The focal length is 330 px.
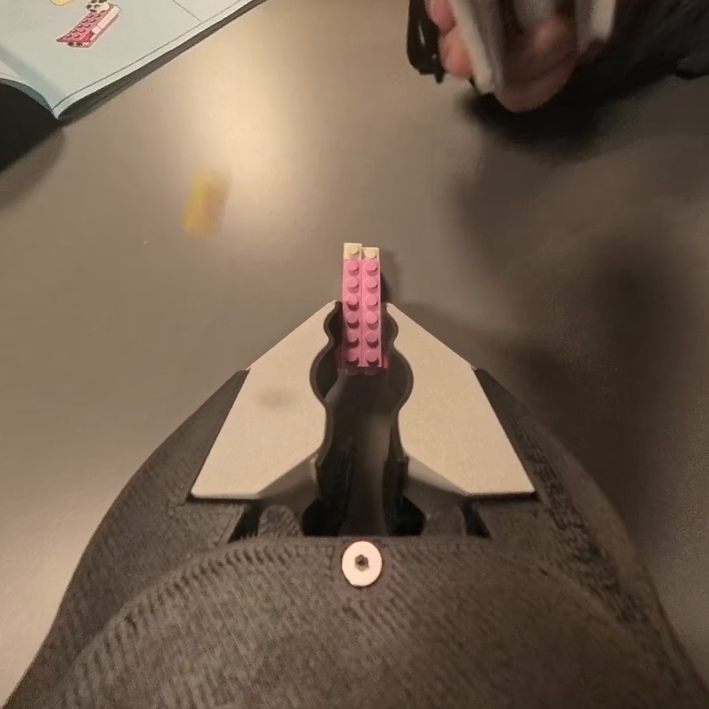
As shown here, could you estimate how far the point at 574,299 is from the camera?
0.16 m

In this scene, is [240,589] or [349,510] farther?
[349,510]

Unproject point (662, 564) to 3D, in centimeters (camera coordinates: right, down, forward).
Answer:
(12.4, 8.3, 13.0)

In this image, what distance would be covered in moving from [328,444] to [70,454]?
4.96 inches

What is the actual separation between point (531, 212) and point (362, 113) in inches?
4.35

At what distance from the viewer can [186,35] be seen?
19.1cm

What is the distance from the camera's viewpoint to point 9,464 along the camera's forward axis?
0.14 m

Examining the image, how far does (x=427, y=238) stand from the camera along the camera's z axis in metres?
0.16

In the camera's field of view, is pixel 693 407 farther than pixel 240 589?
Yes

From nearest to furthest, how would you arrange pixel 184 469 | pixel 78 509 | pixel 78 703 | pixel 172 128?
1. pixel 78 703
2. pixel 184 469
3. pixel 78 509
4. pixel 172 128

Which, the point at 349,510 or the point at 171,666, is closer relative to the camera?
the point at 171,666

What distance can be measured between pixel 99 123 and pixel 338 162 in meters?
0.13

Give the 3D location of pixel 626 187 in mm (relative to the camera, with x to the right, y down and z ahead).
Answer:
(152, -93, 172)

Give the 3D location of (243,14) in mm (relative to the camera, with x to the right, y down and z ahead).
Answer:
(-68, -214, 198)

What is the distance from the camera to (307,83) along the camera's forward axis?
186 mm

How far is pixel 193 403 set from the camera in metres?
0.14

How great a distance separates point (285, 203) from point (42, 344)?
12.6 cm

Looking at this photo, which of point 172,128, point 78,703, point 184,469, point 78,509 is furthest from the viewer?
point 172,128

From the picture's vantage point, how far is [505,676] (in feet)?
0.14

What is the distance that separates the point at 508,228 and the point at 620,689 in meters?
0.17

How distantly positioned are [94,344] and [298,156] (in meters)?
0.14

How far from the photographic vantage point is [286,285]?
157 mm

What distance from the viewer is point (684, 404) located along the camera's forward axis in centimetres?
14.5
